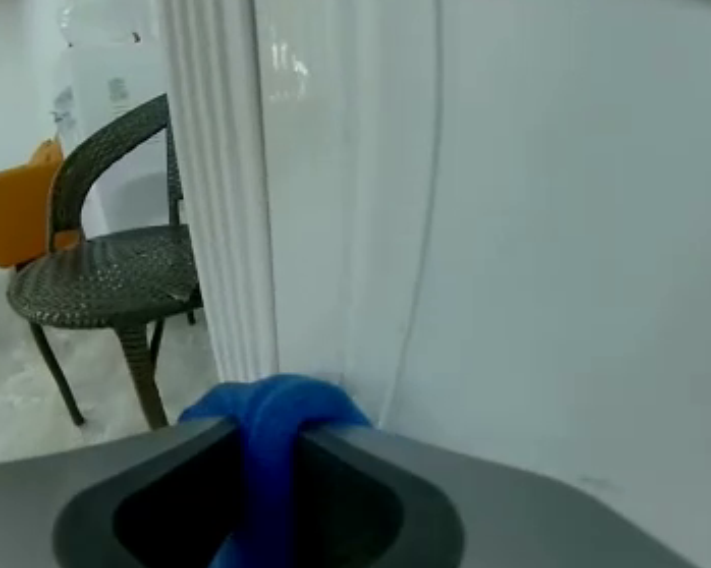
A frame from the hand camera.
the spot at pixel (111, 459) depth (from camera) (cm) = 5
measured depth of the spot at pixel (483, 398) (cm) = 10
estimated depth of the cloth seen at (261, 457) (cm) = 9
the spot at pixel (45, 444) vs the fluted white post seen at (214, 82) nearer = fluted white post seen at (214, 82)
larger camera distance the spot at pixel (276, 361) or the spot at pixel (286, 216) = spot at pixel (276, 361)
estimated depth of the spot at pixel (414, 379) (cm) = 11
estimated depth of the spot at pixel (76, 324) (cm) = 23
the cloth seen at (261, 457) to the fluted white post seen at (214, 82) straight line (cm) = 13
